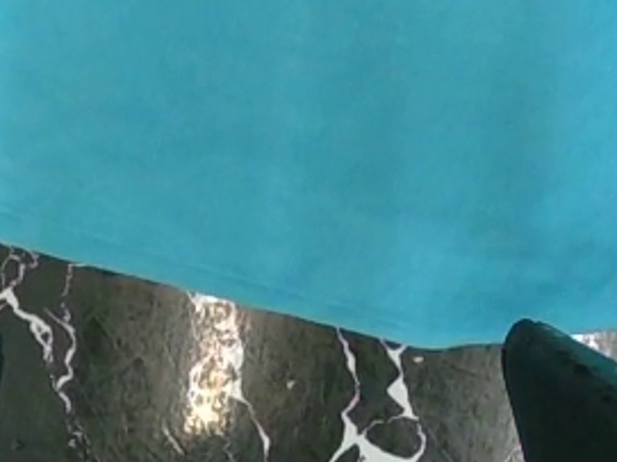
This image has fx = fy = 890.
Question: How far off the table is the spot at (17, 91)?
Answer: 0.0 cm.

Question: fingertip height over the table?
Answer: 11.9 cm.

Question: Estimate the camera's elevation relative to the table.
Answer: 26.1 cm.

